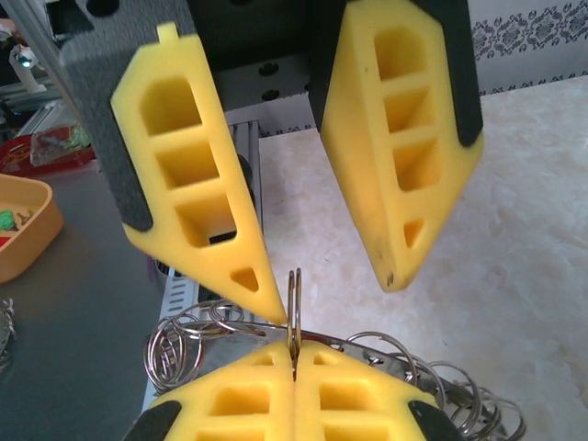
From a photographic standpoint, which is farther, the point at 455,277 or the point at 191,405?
the point at 455,277

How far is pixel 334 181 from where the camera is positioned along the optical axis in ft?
1.802

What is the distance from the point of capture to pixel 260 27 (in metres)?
0.099

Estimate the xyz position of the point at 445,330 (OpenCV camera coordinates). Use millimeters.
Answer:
(152, 106, 361)

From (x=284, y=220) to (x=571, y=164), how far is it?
1.325ft

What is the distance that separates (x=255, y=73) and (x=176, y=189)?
6.0 cm

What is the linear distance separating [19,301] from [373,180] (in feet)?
1.852

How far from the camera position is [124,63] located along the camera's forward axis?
68mm

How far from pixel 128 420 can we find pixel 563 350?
41.8 cm

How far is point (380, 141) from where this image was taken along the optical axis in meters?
0.077

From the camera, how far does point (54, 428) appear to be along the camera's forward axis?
354 millimetres

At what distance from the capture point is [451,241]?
43.7 centimetres

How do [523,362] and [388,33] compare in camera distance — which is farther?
[523,362]

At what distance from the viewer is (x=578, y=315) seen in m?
0.350

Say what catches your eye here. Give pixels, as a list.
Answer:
- keyring (175, 349)

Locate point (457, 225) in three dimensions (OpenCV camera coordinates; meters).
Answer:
(0.205, 0.001, 0.451)

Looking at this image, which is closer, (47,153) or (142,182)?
(142,182)

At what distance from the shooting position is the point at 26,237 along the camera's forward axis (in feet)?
1.631
